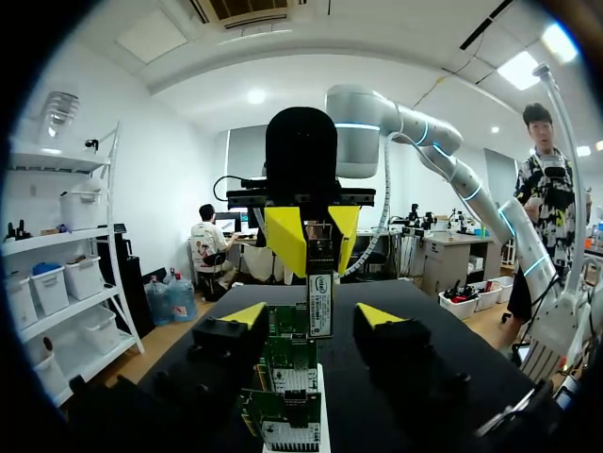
In this image, is the optical module narrower than 30 mm?
Answer: Yep.
